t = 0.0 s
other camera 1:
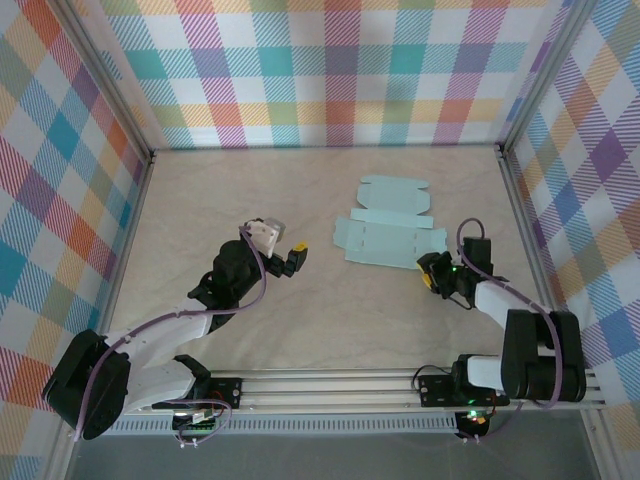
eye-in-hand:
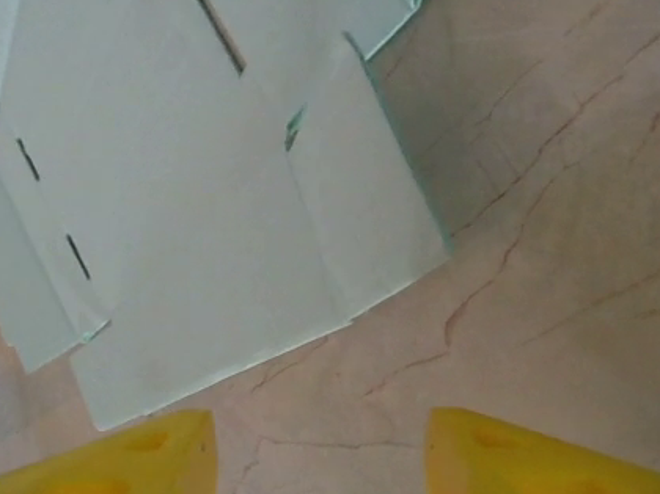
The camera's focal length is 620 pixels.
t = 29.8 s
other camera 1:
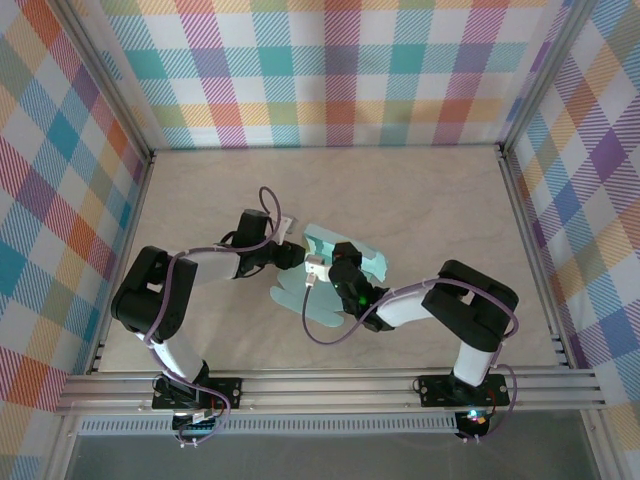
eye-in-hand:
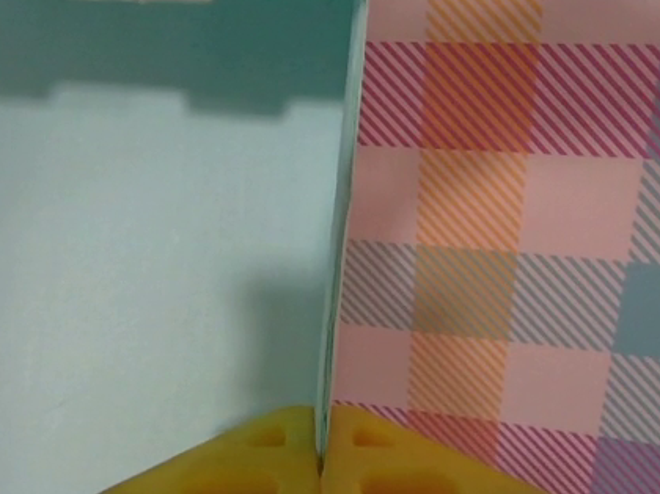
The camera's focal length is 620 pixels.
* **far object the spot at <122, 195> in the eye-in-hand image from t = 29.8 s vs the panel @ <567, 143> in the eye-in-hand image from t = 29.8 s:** panel @ <567, 143> in the eye-in-hand image from t = 29.8 s
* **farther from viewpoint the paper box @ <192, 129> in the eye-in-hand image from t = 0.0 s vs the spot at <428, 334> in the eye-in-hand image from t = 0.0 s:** paper box @ <192, 129> in the eye-in-hand image from t = 0.0 s
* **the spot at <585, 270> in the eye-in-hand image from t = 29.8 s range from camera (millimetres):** 534
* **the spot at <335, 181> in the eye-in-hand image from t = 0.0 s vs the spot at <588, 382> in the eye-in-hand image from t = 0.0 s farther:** spot at <335, 181> in the eye-in-hand image from t = 0.0 s
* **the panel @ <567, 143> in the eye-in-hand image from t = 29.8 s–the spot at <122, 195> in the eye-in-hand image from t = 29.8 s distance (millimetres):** 449
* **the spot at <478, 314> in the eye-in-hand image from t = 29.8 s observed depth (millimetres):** 569
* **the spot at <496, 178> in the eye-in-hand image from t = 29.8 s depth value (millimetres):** 520
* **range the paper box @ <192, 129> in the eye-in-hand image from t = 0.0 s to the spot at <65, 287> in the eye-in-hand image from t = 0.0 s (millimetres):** 152
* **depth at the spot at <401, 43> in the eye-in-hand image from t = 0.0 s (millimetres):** 99
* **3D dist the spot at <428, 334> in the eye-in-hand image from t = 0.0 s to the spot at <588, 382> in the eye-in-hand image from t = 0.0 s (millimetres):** 30
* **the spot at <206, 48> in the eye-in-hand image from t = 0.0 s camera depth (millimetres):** 135
